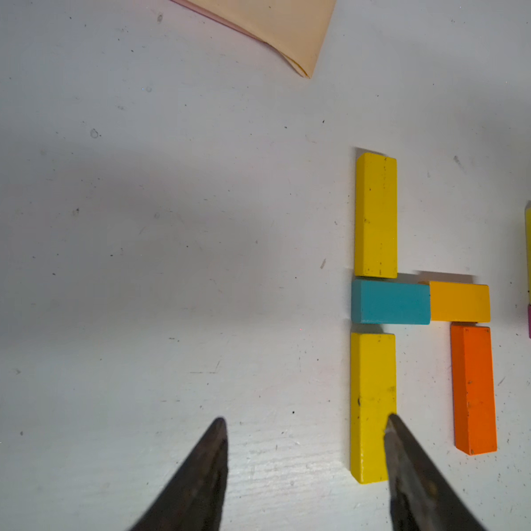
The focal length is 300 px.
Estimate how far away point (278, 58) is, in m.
0.234
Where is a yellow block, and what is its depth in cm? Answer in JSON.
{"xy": [371, 347], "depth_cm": 21.0}
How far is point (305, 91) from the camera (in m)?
0.238
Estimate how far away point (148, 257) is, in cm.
18.7
